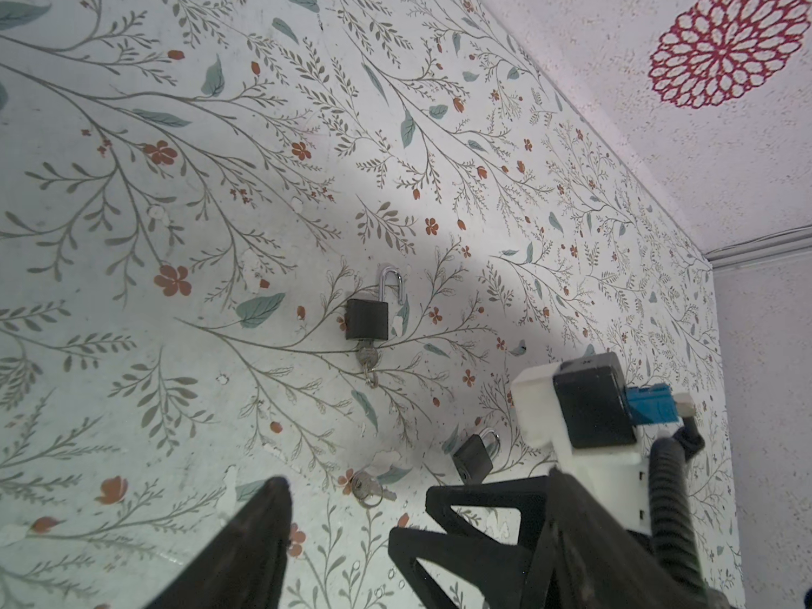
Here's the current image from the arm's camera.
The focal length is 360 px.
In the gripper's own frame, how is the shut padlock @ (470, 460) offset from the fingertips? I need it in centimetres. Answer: Go 4.0 centimetres to the right, 16.5 centimetres down and 14.6 centimetres forward.
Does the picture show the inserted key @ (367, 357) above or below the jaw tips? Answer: The inserted key @ (367, 357) appears above the jaw tips in the picture.
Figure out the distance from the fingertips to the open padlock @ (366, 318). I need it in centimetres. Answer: That's about 18.6 centimetres.
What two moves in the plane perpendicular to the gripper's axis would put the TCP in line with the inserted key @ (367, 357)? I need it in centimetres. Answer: To line the gripper up with the inserted key @ (367, 357) in its own frame, it should move 4.0 centimetres to the left and 7.8 centimetres down.
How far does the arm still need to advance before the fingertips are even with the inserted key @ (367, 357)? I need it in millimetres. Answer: Still 161 millimetres.
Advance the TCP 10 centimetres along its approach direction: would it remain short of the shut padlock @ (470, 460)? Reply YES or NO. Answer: YES
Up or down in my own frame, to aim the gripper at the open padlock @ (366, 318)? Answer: In the tool frame, pointing straight at the open padlock @ (366, 318) requires the gripper to move down.
